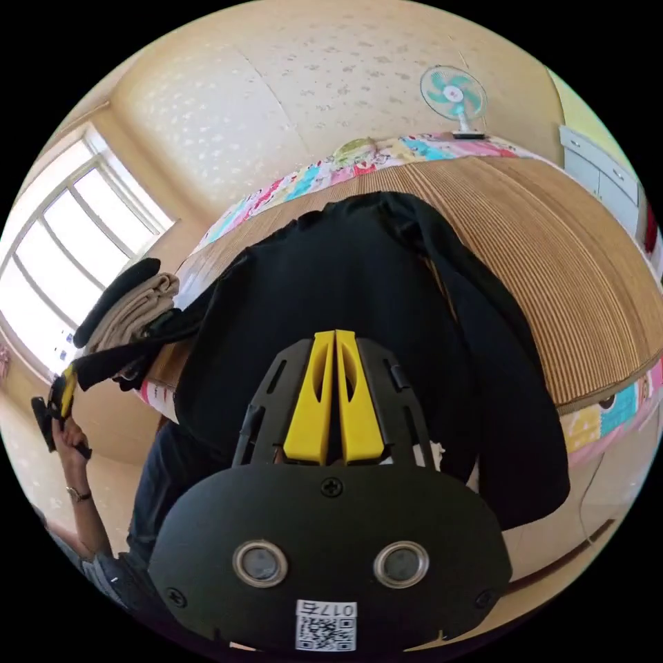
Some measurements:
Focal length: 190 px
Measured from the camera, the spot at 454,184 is 33.0 centimetres away.
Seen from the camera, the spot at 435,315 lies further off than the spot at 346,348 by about 9.5 centimetres.
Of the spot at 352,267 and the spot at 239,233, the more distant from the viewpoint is the spot at 239,233.
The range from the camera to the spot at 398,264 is 24.6 centimetres.
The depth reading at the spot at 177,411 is 27.2 centimetres.
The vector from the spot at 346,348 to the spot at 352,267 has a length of 20.9 centimetres.
